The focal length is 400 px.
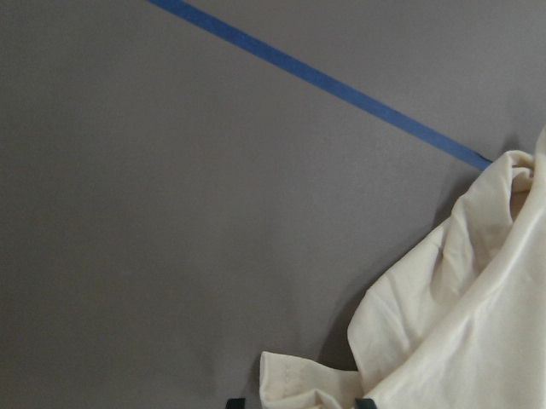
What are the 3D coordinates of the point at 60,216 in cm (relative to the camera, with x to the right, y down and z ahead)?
(-9.5, 0.4, 17.7)

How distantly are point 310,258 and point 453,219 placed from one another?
3.26 inches

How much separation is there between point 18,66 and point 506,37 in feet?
0.981

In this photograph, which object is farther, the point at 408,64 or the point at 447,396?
the point at 408,64

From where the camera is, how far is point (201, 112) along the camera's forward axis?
20.5 cm

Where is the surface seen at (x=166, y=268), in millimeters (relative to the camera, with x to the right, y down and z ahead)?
(-49, 29, 184)

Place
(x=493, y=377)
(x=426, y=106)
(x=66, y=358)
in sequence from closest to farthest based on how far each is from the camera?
1. (x=66, y=358)
2. (x=493, y=377)
3. (x=426, y=106)

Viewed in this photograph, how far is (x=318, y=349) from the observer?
19.4 centimetres

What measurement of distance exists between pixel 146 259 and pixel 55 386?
62 millimetres

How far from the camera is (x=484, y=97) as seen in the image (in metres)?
0.255

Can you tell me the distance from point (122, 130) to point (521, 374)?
9.55 inches

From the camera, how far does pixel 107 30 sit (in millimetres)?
199

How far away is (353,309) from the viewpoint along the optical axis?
203 mm

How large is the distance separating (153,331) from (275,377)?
0.197 ft

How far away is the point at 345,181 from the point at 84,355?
150 millimetres

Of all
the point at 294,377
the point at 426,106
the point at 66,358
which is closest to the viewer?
the point at 66,358

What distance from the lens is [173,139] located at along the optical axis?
0.650 feet

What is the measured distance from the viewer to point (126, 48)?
200 mm

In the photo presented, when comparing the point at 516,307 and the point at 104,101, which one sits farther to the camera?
the point at 516,307

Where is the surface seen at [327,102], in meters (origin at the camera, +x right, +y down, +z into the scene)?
(0.030, -0.059, 0.224)

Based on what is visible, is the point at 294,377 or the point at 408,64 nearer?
the point at 294,377

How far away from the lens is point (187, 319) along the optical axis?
0.182m

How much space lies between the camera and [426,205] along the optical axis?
0.732ft
